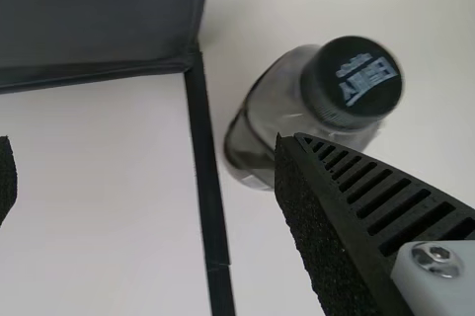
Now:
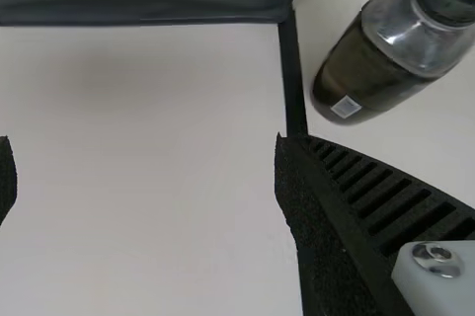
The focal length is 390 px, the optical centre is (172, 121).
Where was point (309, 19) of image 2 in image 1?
[219, 62]
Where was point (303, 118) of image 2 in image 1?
[216, 180]
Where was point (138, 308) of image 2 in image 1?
out of view
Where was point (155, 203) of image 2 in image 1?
[52, 307]
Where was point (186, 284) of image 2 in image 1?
out of view
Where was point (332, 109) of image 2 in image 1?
[243, 177]
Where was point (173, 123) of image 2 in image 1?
[68, 207]
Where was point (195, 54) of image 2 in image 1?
[89, 119]
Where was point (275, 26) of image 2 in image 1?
[180, 75]
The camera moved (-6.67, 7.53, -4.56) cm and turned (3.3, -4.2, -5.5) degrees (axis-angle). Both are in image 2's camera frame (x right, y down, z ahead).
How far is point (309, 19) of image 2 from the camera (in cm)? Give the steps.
Match in image 1: (219, 62)
Lens distortion: small
Corrected for the turn = (219, 62) rotated by (-3.3, 4.2, 5.5) degrees = (252, 90)
Shift in y = 90 - 19 = 71 px
Pixels from centre = 90 - 121 = -31 px
Depth = (focal length · move down - pixels from centre · move ahead) / shift = (390 · 7.53 - (-31) · (-4.56)) / 71 = (2936.7 - 141.36) / 71 = 2795.34 / 71 = 39.4 cm
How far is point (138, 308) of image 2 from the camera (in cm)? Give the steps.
Match in image 1: out of view, so can't triangulate
Estimated depth ≈ 29.9 cm
